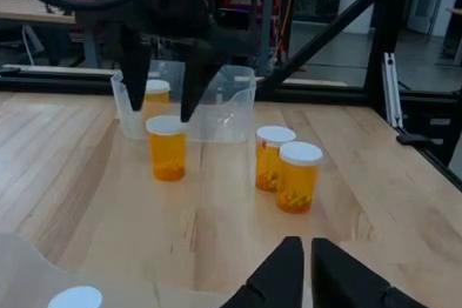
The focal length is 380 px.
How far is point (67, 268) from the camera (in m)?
0.318
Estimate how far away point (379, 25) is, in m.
0.696
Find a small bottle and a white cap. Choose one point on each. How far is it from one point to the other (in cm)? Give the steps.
Small bottle: at (272, 135), depth ≈ 43.1 cm
White cap: at (299, 153), depth ≈ 39.6 cm
Offset in the image plane ≈ 3.7 cm
Depth offset = 43.1 - 39.6 = 3.5 cm
Distance = sqrt(offset in the image plane^2 + depth offset^2) = sqrt(3.7^2 + 3.5^2) = 5.1 cm
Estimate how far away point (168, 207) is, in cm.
40.9
